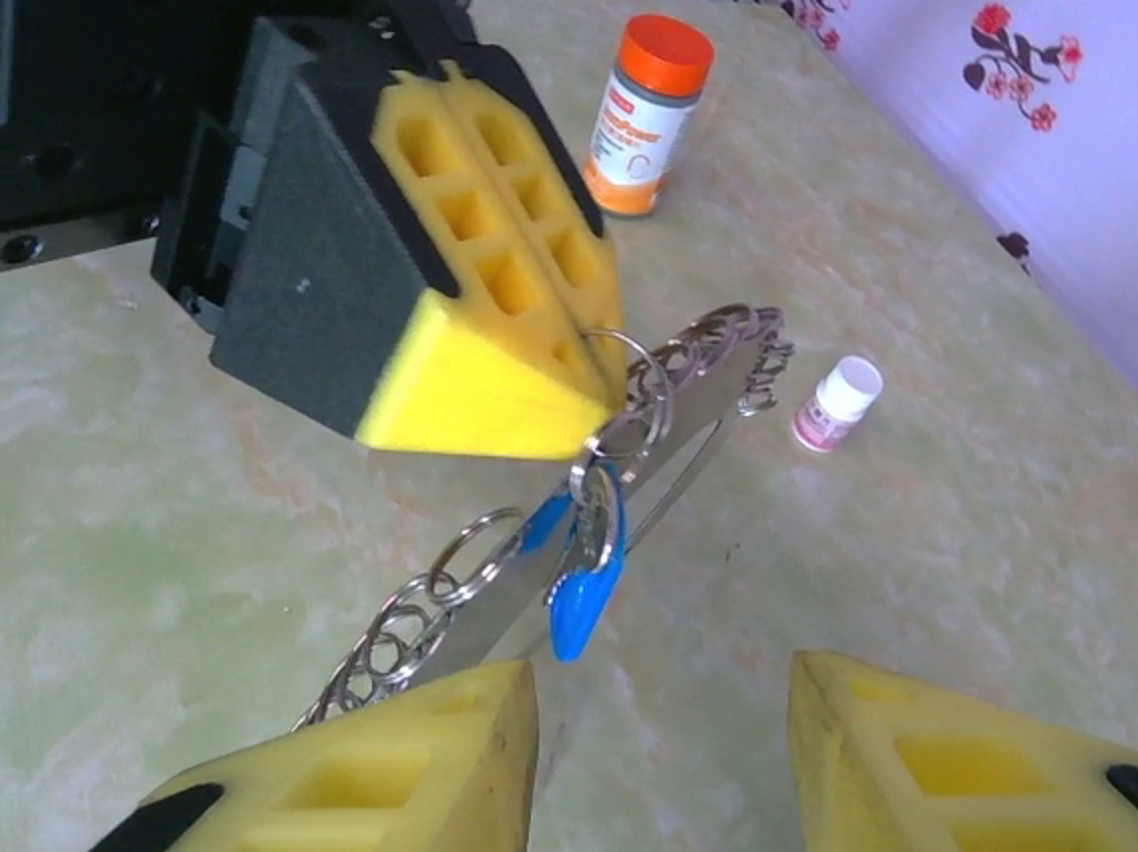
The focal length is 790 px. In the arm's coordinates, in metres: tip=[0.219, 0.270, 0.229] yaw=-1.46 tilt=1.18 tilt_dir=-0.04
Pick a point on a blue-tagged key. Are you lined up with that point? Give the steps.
Blue-tagged key: pixel (592, 567)
Where the gripper would land, going straight down: below the image
Offset right in the image ≈ -0.001 m
Offset up in the image ≈ 0.034 m
Image right, in the arm's axes = (cos(yaw), sin(yaw)) = (cos(-1.46), sin(-1.46)) = (0.111, -0.994)
Image up, in the arm's axes = (-sin(yaw), cos(yaw)) = (0.994, 0.111)
Move = offset right × image right + offset up × image up = -0.001 × (0.111, -0.994) + 0.034 × (0.994, 0.111) = (0.034, 0.005) m
New position = tip + move = (0.219, 0.270) + (0.034, 0.005) = (0.253, 0.275) m
Distance to move = √(0.034² + 0.005²) = 0.034 m
Lined up (within 0.02 m)? 0.034 ≥ 0.02, so no
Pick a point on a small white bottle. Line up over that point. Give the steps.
Small white bottle: pixel (851, 386)
Where the gripper would land, going straight down: below the image
Offset right in the image ≈ 0.157 m
Offset up in the image ≈ 0.221 m
Image right, in the arm's axes = (cos(yaw), sin(yaw)) = (cos(-1.46), sin(-1.46)) = (0.111, -0.994)
Image up, in the arm's axes = (-sin(yaw), cos(yaw)) = (0.994, 0.111)
Move = offset right × image right + offset up × image up = 0.157 × (0.111, -0.994) + 0.221 × (0.994, 0.111) = (0.237, -0.132) m
New position = tip + move = (0.219, 0.270) + (0.237, -0.132) = (0.456, 0.138) m
Distance to move = √(0.237² + (-0.132)²) = 0.271 m
Already lined up (within 0.02 m)? 0.271 ≥ 0.02, so no
